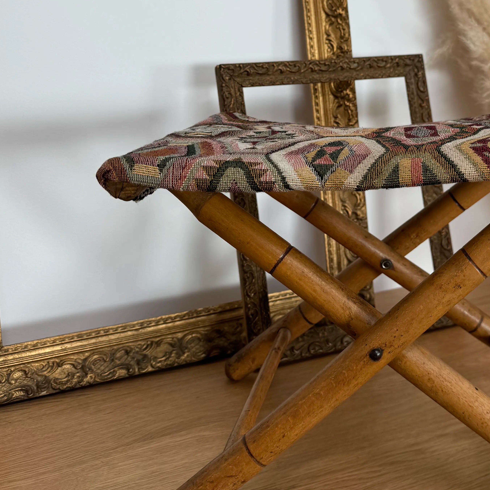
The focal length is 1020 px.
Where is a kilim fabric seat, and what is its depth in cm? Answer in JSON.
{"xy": [431, 297], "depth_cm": 66.9}
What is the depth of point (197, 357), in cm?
97.3
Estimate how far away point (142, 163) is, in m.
0.651
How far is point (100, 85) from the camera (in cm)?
97.6
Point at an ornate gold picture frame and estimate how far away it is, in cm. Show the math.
Pixel: (339, 198)
Opposite edges: (298, 359), (339, 56)
Span in the image = sqrt((339 - 298)^2 + (359 - 56)^2) = 306 px
Actual span: about 30.5 cm
Distance from the camera = focal length * actual span / span in the image = 1020 * 30.5 / 306 = 101.7 cm
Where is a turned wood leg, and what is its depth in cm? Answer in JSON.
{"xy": [373, 358], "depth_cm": 66.7}
